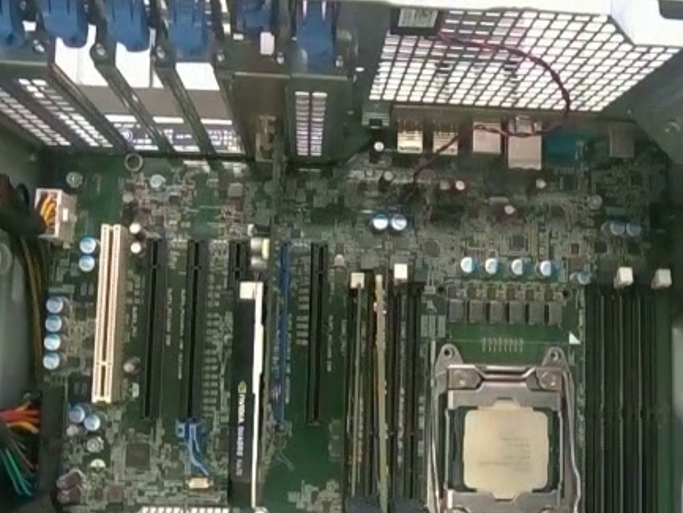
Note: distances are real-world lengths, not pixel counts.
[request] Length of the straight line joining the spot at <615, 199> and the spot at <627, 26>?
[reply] It's about 15.8 centimetres.
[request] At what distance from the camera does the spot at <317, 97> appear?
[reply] 23.6 centimetres, roughly.
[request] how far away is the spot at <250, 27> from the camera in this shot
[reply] 21.2 centimetres or so.
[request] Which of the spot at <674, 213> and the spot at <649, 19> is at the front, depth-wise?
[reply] It's the spot at <649, 19>.
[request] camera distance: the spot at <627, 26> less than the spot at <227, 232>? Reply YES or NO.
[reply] YES
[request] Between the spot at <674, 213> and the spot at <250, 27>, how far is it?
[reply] approx 23.4 centimetres
